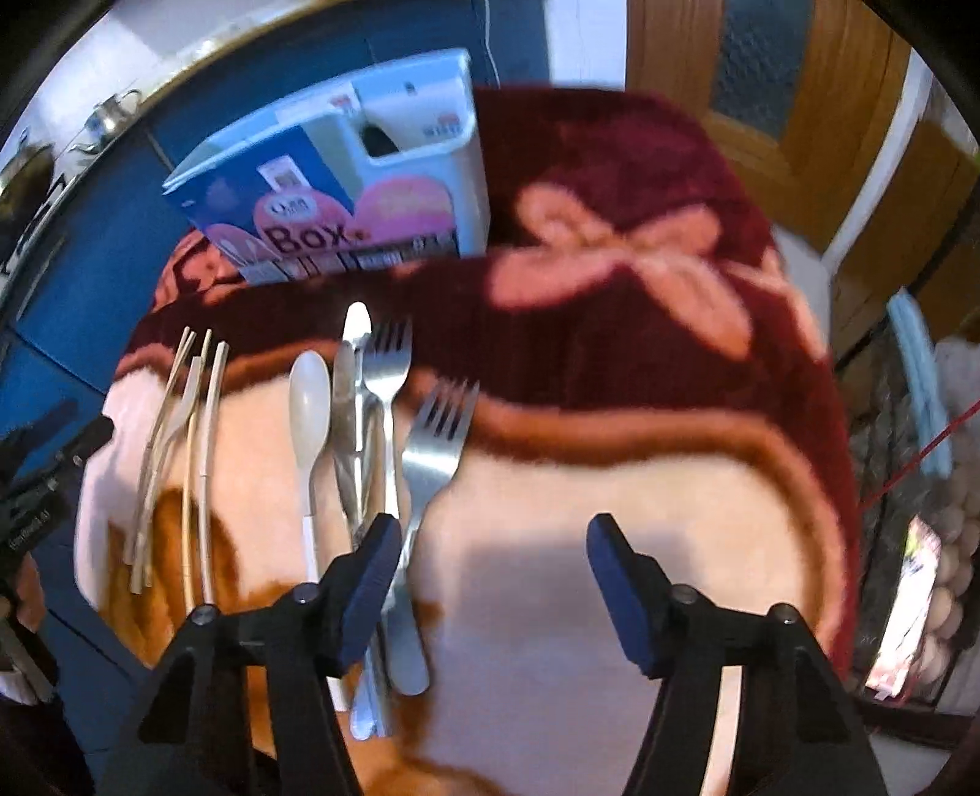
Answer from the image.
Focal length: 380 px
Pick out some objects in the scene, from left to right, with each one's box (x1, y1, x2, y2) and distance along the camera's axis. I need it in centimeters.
wooden chopstick: [198, 341, 228, 604]; 17.6 cm
white spoon: [288, 351, 349, 711]; 16.3 cm
metal table knife: [331, 302, 393, 740]; 15.8 cm
metal fork: [363, 320, 412, 519]; 16.6 cm
metal fork: [382, 382, 479, 696]; 15.3 cm

